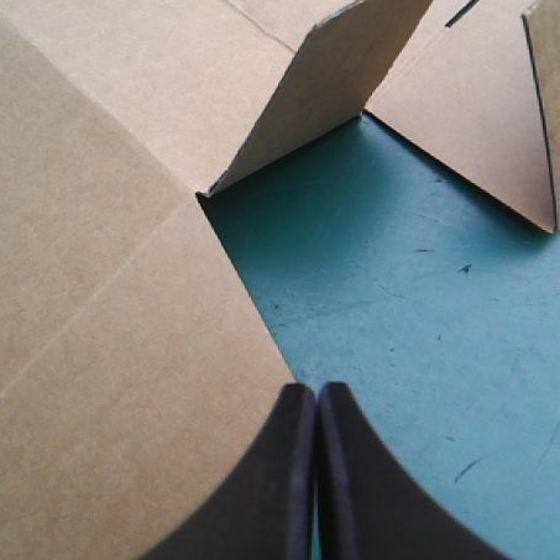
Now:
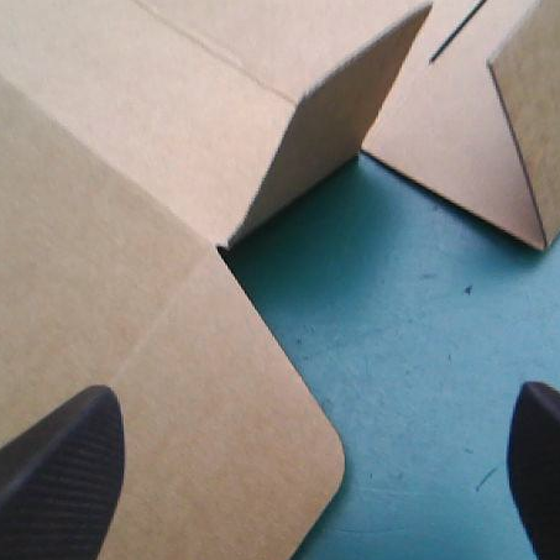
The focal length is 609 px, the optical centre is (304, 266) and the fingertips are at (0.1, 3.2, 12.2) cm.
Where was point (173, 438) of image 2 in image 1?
[125, 396]
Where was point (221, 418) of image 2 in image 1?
[182, 380]
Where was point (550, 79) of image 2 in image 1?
out of view
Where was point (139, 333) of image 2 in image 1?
[98, 279]
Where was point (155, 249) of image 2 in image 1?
[126, 189]
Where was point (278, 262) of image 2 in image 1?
[263, 220]
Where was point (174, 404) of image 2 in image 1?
[130, 360]
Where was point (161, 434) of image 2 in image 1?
[112, 391]
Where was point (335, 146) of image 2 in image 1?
[337, 99]
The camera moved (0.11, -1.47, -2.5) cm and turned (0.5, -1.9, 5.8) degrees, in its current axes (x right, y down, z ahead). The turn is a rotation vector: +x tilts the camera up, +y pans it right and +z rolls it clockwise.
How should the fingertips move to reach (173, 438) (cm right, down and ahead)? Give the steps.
Same point in image 1: (125, 396)
Lens distortion: small
With the camera's turn undone = (125, 396) rotated by (-0.5, 1.9, -5.8) degrees = (161, 417)
Shift in y = 417 - 438 = -21 px
Pixels from centre = 417 - 266 = 151 px
Depth = (focal length * move down - pixels from centre * move ahead) / shift = (609 * (-1.47) - 151 * (-2.5)) / (-21) = (-895.23 - (-377.5)) / (-21) = -517.73 / (-21) = 24.7 cm
Right of the camera = (x - centre x) * depth / focal length = (173 - 304) * 24.7 / 609 = -5.3 cm
Down from the camera = (y - centre y) * depth / focal length = (438 - 266) * 24.7 / 609 = 7.0 cm
From the fingertips = (right, down, depth) - fingertips = (-5.3, 7.0, 24.7) - (0.1, 3.2, 12.2) = (-5.4, 3.8, 12.5) cm
Between the fingers? no
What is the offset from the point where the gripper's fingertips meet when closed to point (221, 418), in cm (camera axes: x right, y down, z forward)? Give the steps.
Same point in image 1: (182, 380)
Lens distortion: small
With the camera's turn undone = (182, 380) rotated by (-0.5, 1.9, -5.8) degrees = (215, 396)
Shift in y = 396 - 418 = -22 px
Pixels from centre = 396 - 266 = 130 px
Depth = (focal length * move down - pixels from centre * move ahead) / shift = (609 * (-1.47) - 130 * (-2.5)) / (-22) = (-895.23 - (-325)) / (-22) = -570.23 / (-22) = 25.9 cm
Right of the camera = (x - centre x) * depth / focal length = (221 - 304) * 25.9 / 609 = -3.5 cm
Down from the camera = (y - centre y) * depth / focal length = (418 - 266) * 25.9 / 609 = 6.5 cm
From the fingertips = (right, down, depth) - fingertips = (-3.5, 6.5, 25.9) - (0.1, 3.2, 12.2) = (-3.6, 3.3, 13.7) cm
Between the fingers? no
